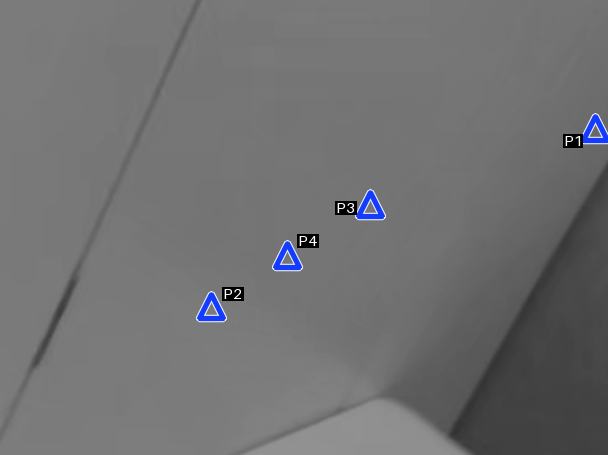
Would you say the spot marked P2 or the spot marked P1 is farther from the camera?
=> The spot marked P1.
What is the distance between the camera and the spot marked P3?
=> 0.587 m.
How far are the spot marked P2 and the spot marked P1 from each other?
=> 0.506 m.
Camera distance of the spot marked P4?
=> 0.538 m.
